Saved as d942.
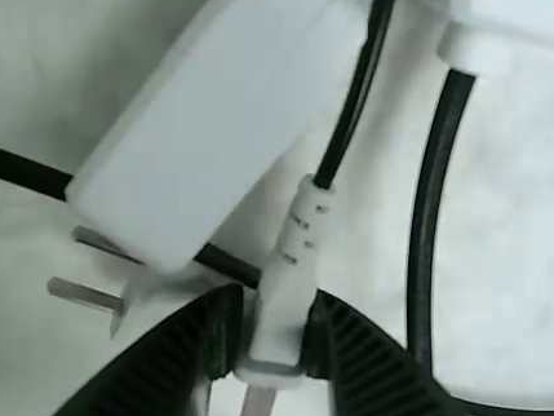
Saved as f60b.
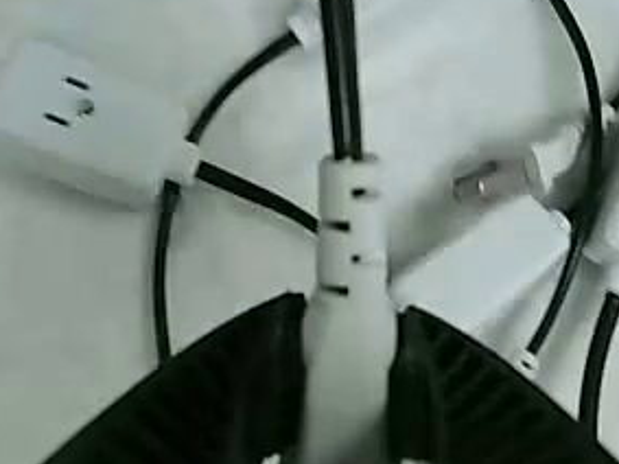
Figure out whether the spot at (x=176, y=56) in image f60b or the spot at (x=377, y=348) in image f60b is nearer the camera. The spot at (x=377, y=348) in image f60b, by the look of it.
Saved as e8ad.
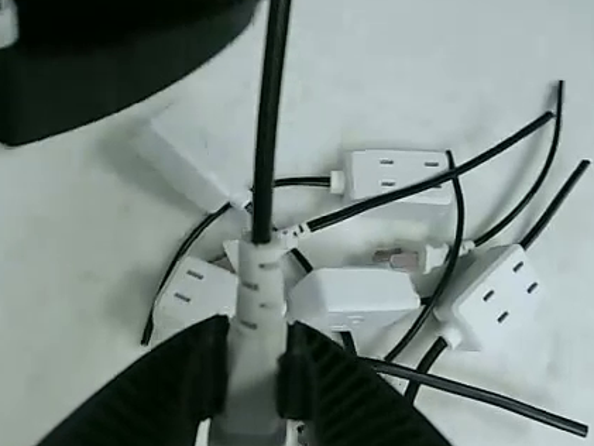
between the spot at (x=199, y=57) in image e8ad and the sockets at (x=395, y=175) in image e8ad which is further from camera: My answer is the sockets at (x=395, y=175) in image e8ad.
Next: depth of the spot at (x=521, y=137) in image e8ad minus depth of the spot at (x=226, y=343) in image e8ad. The spot at (x=521, y=137) in image e8ad sits 21.9 centimeters further back.
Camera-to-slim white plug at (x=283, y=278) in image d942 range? Close to 11.2 centimeters.
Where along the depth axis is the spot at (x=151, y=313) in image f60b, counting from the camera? Close to 26.8 centimeters.
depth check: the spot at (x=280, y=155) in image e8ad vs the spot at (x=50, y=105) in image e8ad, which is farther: The spot at (x=280, y=155) in image e8ad is more distant.
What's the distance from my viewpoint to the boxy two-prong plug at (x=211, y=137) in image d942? It's about 8.4 centimeters away.
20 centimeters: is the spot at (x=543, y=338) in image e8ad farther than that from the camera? yes
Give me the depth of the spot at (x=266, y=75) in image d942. Depth: 8.2 centimeters.
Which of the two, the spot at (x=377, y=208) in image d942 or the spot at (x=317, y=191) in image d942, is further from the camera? The spot at (x=377, y=208) in image d942 is further away.
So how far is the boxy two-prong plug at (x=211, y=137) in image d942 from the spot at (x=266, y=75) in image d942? 1.2 centimeters
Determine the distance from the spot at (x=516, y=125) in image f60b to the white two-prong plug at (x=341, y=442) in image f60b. That's roughly 17.4 centimeters.
